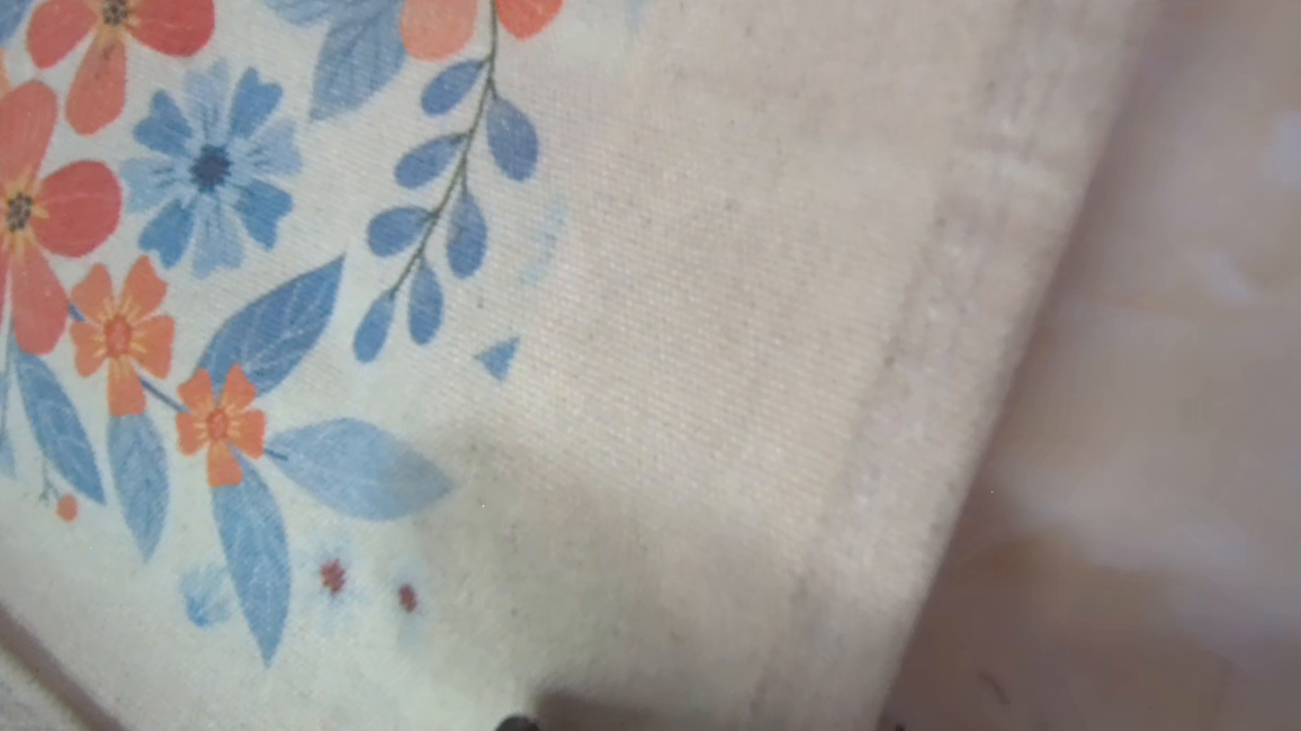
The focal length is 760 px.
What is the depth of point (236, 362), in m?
0.119
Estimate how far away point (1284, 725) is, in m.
0.081
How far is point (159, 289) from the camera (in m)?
0.125
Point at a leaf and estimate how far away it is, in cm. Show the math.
Pixel: (342, 458)
Endpoints: (333, 509), (379, 428)
Apparent size = √((379 − 333)² + (509 − 428)²) = 93 px
Physical size ≈ 1.4 cm
Distance from the camera = focal length × physical size ÷ apparent size = 760 × 1.4 ÷ 93 = 11.4 cm
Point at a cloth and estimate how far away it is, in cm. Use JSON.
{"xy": [387, 304], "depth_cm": 11.0}
